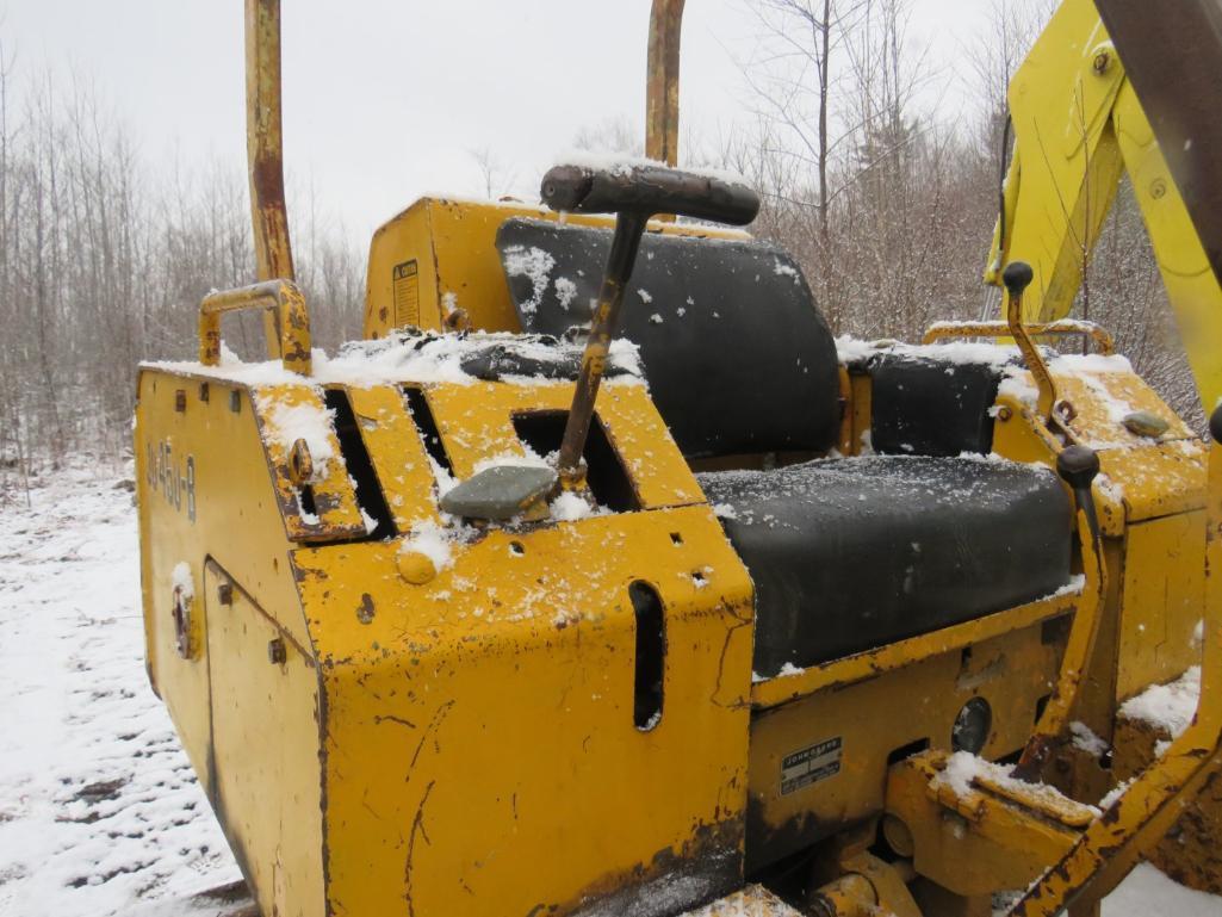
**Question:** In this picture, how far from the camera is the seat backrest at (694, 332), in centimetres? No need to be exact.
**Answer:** 200 cm

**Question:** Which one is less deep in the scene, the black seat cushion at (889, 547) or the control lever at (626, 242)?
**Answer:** the control lever

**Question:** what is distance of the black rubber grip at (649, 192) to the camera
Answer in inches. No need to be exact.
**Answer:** 46 in

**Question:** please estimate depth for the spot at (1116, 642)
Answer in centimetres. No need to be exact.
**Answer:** 182 cm

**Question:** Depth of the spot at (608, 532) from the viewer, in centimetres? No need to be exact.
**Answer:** 131 cm

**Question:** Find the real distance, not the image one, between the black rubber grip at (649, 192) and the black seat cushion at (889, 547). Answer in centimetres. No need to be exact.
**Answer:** 59 cm

